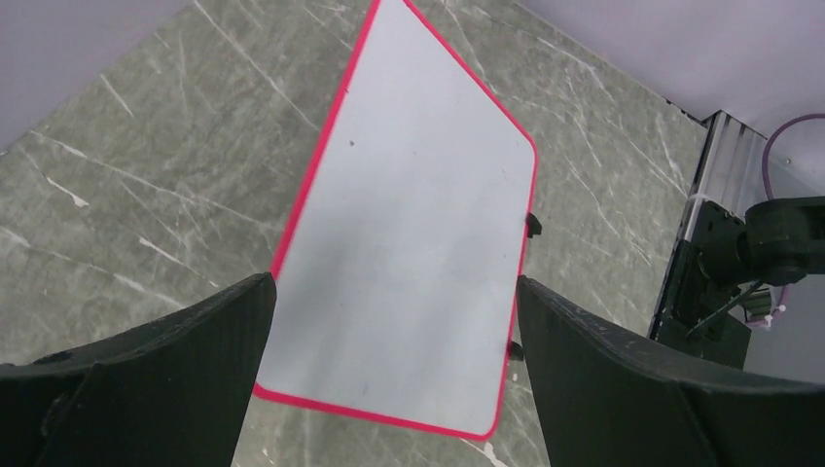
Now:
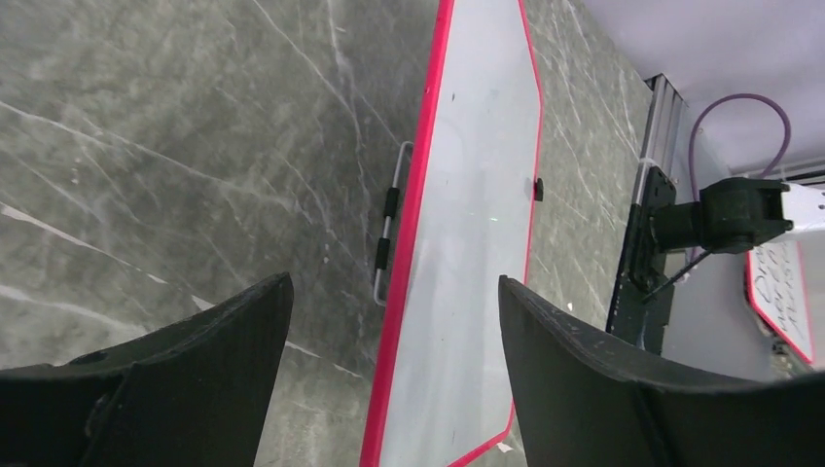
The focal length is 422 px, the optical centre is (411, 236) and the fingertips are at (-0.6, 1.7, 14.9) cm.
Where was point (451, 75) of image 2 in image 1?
[348, 132]
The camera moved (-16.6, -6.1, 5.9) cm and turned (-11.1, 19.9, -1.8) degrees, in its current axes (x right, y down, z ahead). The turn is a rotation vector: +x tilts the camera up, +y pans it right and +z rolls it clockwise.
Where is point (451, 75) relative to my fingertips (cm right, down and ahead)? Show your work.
Match in image 1: (348, 132)
Lens distortion: small
With the camera's turn undone = (348, 132) rotated by (11.1, -19.9, 1.8) degrees = (176, 14)
Parallax in x = 176 − 451 = -275 px
Pixels from centre = 176 − 411 = -235 px
Depth = (focal length × move right − pixels from centre × move ahead) ÷ parallax = (422 × (-16.6) − (-235) × 5.9) ÷ (-275) = (-7005.2 − (-1386.5)) ÷ (-275) = -5618.7 ÷ (-275) = 20.4 cm
Right of the camera = (x − centre x) × depth ÷ focal length = (451 − 411) × 20.4 ÷ 422 = 1.9 cm
Down from the camera = (y − centre y) × depth ÷ focal length = (75 − 236) × 20.4 ÷ 422 = -7.8 cm
From the fingertips = (right, down, depth) − fingertips = (1.9, -7.8, 20.4) − (-0.6, 1.7, 14.9) = (2.5, -9.5, 5.5) cm
Between the fingers? no
